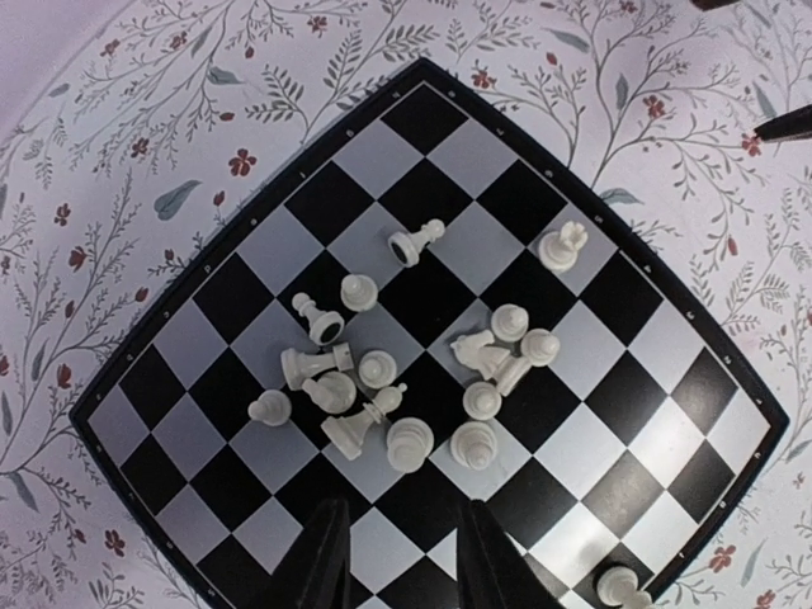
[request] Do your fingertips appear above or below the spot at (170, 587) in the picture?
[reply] In the picture, the fingertips are above the spot at (170, 587).
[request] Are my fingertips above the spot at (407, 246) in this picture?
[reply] No.
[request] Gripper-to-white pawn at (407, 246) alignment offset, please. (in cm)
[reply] Needs 0.1 cm to the right and 3.1 cm up to point at the white pawn at (407, 246).
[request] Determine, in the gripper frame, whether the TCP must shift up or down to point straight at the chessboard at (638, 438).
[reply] In the gripper frame, the vertical direction toward the chessboard at (638, 438) is down.
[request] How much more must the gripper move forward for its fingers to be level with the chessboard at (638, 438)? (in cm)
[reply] Looks like 6.2 cm.
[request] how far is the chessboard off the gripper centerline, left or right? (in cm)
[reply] It comes to 10.5 cm to the right.
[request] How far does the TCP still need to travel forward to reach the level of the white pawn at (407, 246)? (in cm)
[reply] Looks like 10.3 cm.
